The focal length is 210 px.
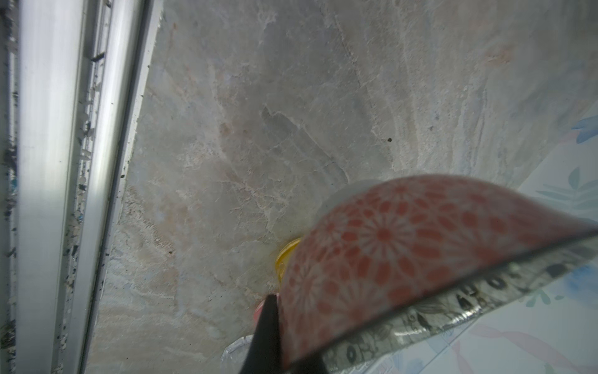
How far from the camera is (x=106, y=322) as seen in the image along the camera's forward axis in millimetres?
193

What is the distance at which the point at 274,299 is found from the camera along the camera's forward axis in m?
0.088

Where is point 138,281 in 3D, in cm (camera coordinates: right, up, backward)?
(-12.7, -7.8, -18.5)

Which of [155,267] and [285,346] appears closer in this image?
[285,346]

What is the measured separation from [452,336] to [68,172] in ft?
2.632

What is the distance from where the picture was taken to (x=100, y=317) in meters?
0.187

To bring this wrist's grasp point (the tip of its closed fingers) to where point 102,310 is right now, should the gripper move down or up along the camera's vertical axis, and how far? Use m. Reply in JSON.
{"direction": "down", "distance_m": 0.051}

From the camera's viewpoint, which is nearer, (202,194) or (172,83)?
(172,83)

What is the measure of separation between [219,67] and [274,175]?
0.294 feet

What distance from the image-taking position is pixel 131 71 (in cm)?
11.8

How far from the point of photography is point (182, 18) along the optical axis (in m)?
0.115

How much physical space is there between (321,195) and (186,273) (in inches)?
6.01

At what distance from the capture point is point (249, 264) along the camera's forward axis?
0.232 metres

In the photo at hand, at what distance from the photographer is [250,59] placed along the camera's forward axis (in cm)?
13.7

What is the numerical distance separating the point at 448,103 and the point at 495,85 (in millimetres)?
78

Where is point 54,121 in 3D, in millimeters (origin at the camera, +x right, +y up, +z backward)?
(-124, 34, -114)

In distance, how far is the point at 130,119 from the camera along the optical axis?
12.7 centimetres

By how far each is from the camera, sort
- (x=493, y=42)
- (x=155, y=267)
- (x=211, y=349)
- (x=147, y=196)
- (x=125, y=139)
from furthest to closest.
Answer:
(x=211, y=349)
(x=493, y=42)
(x=155, y=267)
(x=147, y=196)
(x=125, y=139)

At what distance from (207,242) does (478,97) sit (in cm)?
34.6

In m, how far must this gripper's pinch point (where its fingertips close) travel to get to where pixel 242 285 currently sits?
0.168

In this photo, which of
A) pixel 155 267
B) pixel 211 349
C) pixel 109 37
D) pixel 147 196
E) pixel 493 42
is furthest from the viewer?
pixel 211 349

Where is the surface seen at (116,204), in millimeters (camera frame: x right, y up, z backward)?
(-117, -12, -147)

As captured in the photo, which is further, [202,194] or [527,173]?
[527,173]

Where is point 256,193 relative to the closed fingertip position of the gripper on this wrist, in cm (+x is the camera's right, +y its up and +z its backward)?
(-2.3, 4.5, -9.6)

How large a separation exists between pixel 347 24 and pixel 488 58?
0.637 feet

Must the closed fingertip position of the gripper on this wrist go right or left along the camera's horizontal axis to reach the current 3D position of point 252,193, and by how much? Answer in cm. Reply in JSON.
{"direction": "left", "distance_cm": 2.7}

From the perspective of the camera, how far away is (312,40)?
5.78 inches
